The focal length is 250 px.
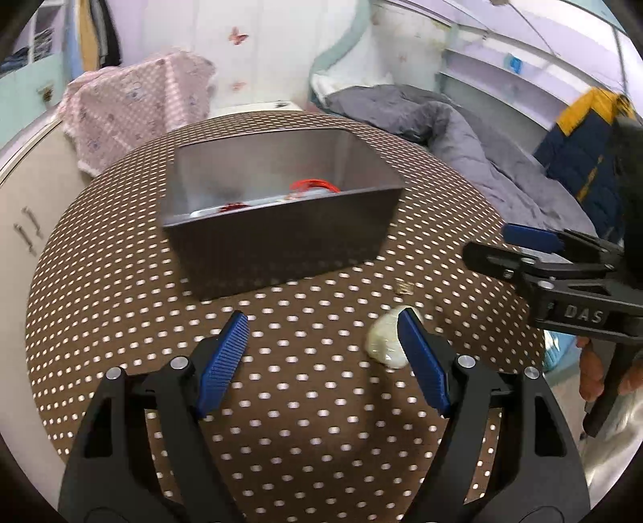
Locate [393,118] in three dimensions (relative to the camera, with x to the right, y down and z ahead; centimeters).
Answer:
(34.6, -63.6, 106.2)

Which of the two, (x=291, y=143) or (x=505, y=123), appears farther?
(x=505, y=123)

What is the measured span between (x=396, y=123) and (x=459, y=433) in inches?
49.08

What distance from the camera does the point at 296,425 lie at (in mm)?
104

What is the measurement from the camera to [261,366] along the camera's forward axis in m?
0.124

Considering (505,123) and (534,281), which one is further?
(505,123)

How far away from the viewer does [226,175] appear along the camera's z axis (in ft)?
0.601

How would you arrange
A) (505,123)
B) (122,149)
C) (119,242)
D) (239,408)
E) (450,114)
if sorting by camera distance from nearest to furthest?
1. (239,408)
2. (119,242)
3. (122,149)
4. (450,114)
5. (505,123)

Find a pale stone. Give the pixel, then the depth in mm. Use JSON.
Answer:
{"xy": [384, 340], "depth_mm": 134}

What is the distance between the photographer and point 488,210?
26.4 cm

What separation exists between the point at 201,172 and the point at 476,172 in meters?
0.820

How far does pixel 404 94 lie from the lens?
1.247 metres

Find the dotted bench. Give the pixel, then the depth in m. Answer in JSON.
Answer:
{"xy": [120, 306], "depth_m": 0.129}

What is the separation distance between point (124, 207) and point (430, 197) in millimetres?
333

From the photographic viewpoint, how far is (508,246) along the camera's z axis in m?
0.223

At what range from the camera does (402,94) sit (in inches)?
48.98

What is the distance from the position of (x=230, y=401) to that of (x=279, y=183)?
172mm

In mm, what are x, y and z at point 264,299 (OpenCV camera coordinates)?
(-37, 32, 154)

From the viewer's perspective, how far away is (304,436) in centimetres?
10.1
